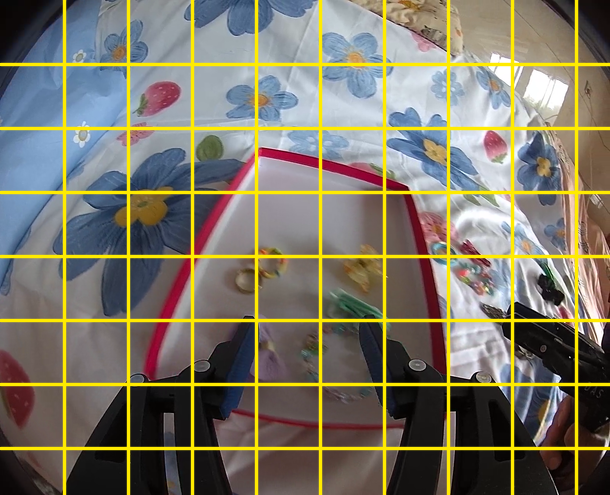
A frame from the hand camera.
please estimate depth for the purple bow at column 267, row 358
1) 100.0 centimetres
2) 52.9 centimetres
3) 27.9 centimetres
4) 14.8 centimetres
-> 4)
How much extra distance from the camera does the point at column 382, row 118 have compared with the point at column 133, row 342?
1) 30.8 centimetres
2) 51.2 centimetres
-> 1)
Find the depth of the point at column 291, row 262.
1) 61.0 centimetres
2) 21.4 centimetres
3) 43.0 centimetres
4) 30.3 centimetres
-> 2)
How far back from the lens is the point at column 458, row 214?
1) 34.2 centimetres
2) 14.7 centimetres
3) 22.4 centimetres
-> 1)
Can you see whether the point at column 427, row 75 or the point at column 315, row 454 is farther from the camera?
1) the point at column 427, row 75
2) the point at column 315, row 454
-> 1)
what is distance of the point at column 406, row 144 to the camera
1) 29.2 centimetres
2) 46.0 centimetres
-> 2)
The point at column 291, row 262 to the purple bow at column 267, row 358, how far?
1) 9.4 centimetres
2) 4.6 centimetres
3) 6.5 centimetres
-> 1)
